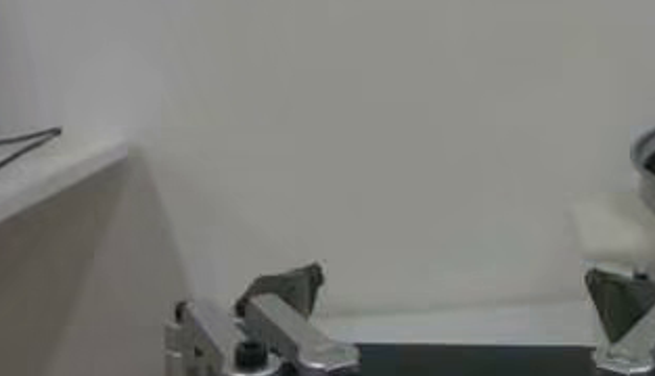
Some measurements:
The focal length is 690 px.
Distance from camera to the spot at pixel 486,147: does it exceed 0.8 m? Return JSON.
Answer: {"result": false}
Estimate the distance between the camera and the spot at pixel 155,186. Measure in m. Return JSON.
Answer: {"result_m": 0.743}
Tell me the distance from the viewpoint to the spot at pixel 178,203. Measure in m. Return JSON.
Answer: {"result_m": 0.743}
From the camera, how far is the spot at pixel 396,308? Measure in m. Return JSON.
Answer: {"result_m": 0.725}
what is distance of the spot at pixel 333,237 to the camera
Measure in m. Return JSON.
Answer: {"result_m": 0.719}
